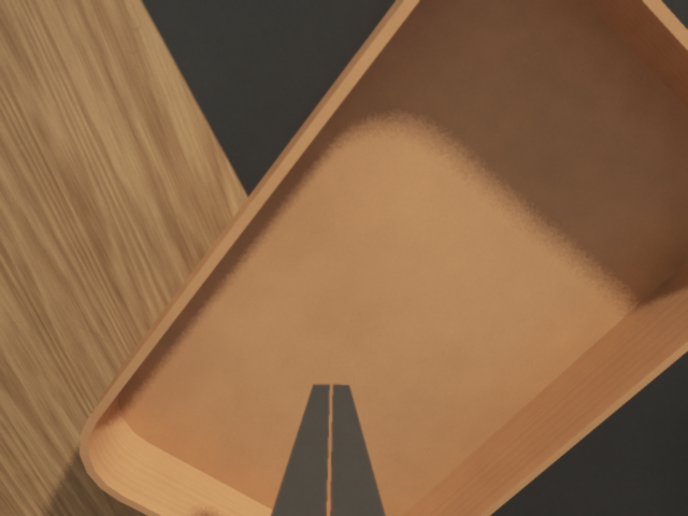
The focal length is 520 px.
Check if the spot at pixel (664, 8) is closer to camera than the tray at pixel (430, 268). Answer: yes
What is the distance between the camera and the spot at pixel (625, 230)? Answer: about 21.4 cm
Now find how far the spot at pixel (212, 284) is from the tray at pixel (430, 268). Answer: about 9.1 cm
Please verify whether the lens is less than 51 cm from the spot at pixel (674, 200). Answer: yes
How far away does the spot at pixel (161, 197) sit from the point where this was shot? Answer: about 20.7 cm
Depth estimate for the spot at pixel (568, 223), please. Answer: about 21.2 cm
